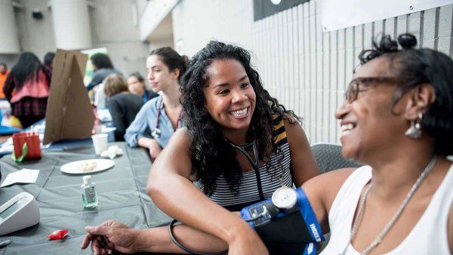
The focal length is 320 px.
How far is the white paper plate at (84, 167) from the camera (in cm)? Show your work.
Opposite edges: (60, 169), (115, 164)
Physical size ≈ 34.5 cm
Size in pixels = √((115 - 60)² + (169 - 164)²) = 55 px
Distance = focal length × physical size / size in pixels = 320 × 34.5 / 55 = 200.7 cm
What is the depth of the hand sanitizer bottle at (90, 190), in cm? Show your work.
Opposite edges: (86, 175), (91, 209)
Physical size ≈ 15.2 cm
Size in pixels = √((91 - 86)² + (209 - 175)²) = 34 px
Distance = focal length × physical size / size in pixels = 320 × 15.2 / 34 = 143.1 cm
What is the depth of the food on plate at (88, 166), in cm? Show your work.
Opposite edges: (77, 166), (97, 165)
Physical size ≈ 12.3 cm
Size in pixels = √((97 - 77)² + (166 - 165)²) = 20 px
Distance = focal length × physical size / size in pixels = 320 × 12.3 / 20 = 196.8 cm
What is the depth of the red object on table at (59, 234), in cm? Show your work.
Opposite edges: (47, 236), (68, 233)
Physical size ≈ 7.5 cm
Size in pixels = √((68 - 47)² + (236 - 233)²) = 21 px
Distance = focal length × physical size / size in pixels = 320 × 7.5 / 21 = 114.3 cm
